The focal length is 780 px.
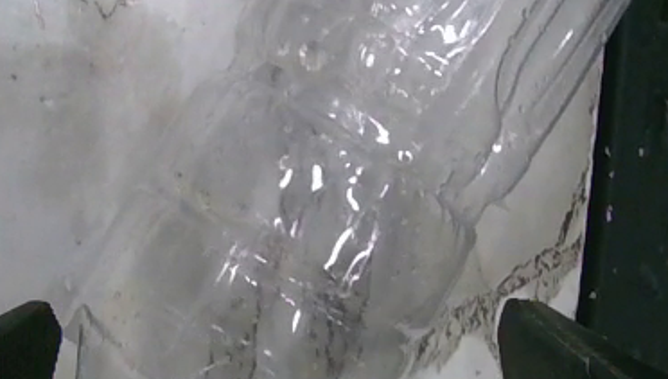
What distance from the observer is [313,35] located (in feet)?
0.604

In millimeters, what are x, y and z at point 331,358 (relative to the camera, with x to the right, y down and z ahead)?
(-1, 41, 189)

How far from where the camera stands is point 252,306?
184 millimetres

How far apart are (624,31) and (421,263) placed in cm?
7.8

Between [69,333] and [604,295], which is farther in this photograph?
[604,295]

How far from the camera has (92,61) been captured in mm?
176

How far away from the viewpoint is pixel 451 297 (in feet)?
0.635

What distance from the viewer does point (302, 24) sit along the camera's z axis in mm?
184

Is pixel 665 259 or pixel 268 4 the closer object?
pixel 268 4

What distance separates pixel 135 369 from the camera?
0.179 m

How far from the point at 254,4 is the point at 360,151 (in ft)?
0.138

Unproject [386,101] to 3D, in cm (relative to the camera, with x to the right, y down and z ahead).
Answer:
(1.2, -2.1, 18.6)

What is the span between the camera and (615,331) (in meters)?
0.202

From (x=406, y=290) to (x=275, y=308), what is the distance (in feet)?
0.106

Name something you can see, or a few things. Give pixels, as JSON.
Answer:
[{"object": "clear bottle", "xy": [390, 139]}]

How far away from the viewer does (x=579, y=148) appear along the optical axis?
197mm

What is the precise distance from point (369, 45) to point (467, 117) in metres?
0.030

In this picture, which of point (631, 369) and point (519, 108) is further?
point (519, 108)
